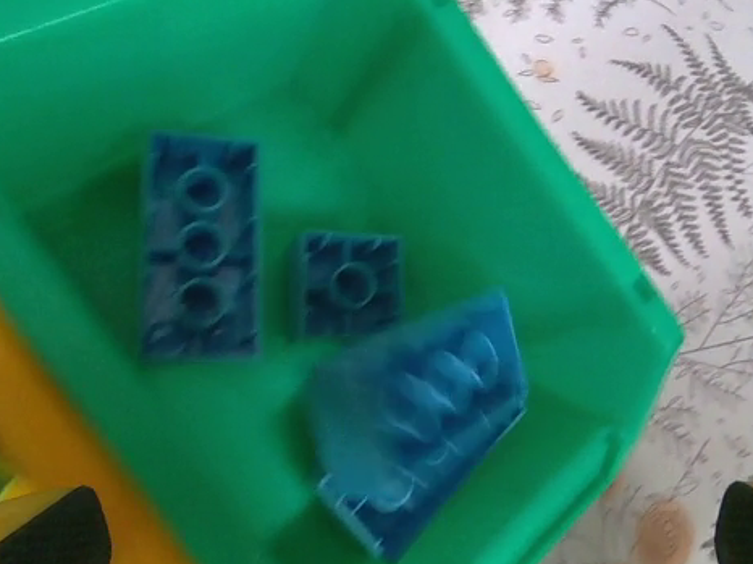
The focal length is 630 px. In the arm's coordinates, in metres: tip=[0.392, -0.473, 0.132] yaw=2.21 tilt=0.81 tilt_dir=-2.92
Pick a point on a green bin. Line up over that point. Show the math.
Green bin: at (506, 155)
Where the gripper would land: (271, 490)
Gap right in the image: about 0.042 m
Gap up in the image: about 0.082 m
Image right, in the arm's axes = (cos(yaw), sin(yaw)) = (cos(2.21), sin(2.21)) = (-0.597, 0.803)
Image up, in the arm's axes = (-sin(yaw), cos(yaw)) = (-0.803, -0.597)
Move = gap right * image right + gap up * image up = 0.042 * (-0.597, 0.803) + 0.082 * (-0.803, -0.597) = (-0.091, -0.015) m
Goal = tip + move = (0.392, -0.473) + (-0.091, -0.015) = (0.301, -0.488) m
Distance to move = sqrt((-0.091)^2 + (-0.015)^2) = 0.092 m
Lined up before the move (within 0.02 m)? 0.092 >= 0.02, so no
